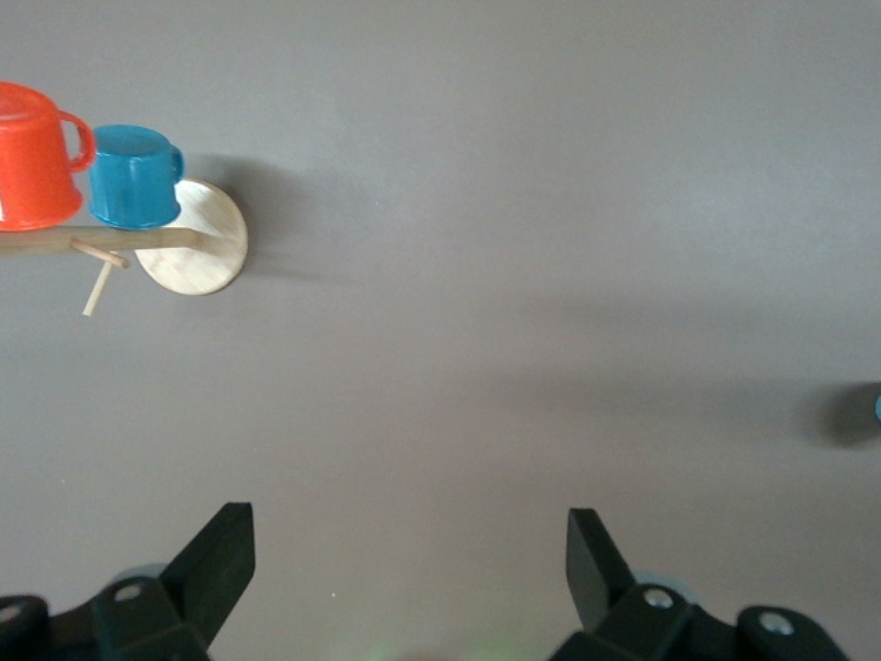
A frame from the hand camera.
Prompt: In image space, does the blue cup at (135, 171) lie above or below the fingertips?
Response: above

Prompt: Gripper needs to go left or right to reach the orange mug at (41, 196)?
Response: left

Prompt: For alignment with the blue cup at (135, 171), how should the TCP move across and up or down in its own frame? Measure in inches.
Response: 9.9 inches to the left; 6.9 inches up

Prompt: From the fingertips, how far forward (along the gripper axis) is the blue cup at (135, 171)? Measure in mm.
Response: 300 millimeters

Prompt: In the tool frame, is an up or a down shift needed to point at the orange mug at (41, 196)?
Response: up

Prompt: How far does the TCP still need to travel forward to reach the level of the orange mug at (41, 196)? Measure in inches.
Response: 7.5 inches

